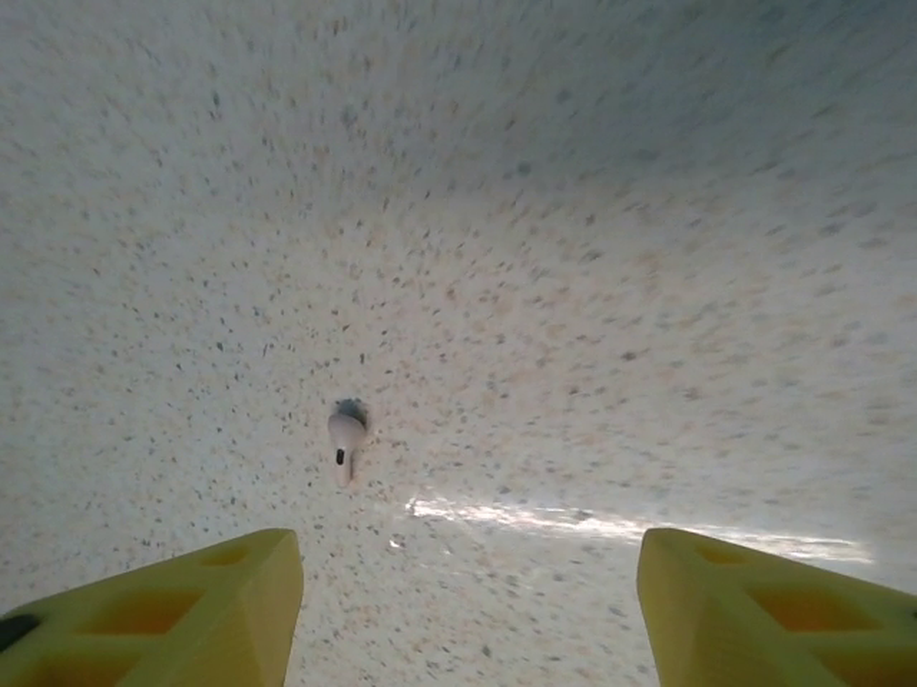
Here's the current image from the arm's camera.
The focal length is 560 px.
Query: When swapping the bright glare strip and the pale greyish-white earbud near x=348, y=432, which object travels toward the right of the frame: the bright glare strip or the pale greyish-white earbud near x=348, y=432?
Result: The pale greyish-white earbud
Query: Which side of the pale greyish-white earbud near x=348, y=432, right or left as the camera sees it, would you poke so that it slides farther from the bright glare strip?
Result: Right
